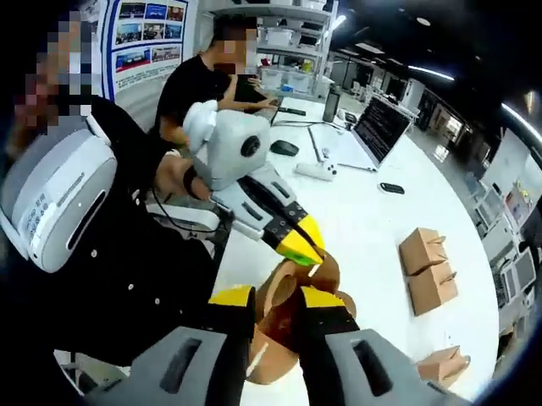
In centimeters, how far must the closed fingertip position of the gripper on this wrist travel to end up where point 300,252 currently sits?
4.3

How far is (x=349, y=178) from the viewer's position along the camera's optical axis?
0.558 meters

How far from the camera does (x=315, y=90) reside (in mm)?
1803

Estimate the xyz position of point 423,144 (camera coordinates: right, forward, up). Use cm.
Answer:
(441.5, 372.8, 179.1)

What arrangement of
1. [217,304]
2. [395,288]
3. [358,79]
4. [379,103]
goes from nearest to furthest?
[217,304], [395,288], [379,103], [358,79]

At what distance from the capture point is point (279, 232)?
17.3cm

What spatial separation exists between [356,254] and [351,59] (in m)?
6.699

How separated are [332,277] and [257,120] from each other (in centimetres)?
18.1

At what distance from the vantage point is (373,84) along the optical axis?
4.486 meters

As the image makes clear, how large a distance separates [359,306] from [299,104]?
4.283 ft

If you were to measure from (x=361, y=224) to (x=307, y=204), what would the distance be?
15.2 cm

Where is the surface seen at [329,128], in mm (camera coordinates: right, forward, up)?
(281, 838, 390)

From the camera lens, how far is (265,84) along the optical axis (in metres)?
1.783

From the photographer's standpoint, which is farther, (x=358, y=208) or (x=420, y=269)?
(x=358, y=208)

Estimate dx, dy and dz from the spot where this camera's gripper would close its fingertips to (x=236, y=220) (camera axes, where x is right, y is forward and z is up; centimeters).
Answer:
(-4.9, 4.4, 4.0)

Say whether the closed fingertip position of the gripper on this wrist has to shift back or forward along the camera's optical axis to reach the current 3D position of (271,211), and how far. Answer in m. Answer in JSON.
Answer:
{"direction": "forward", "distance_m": 0.067}

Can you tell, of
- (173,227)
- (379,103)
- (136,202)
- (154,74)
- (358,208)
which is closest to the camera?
(136,202)

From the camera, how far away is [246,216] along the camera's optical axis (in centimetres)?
17.3

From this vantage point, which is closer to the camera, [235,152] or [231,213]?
[235,152]

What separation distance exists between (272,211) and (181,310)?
0.383 m

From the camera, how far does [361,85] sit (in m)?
4.704

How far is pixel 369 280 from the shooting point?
319 mm

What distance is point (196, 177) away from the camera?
194mm

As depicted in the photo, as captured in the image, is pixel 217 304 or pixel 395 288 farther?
pixel 395 288

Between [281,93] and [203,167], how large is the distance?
1930 mm

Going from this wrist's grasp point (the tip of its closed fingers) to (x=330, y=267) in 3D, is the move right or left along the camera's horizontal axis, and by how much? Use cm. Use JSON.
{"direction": "right", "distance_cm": 4.8}

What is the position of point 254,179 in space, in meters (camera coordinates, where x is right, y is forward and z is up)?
(-0.023, 0.199, 0.028)
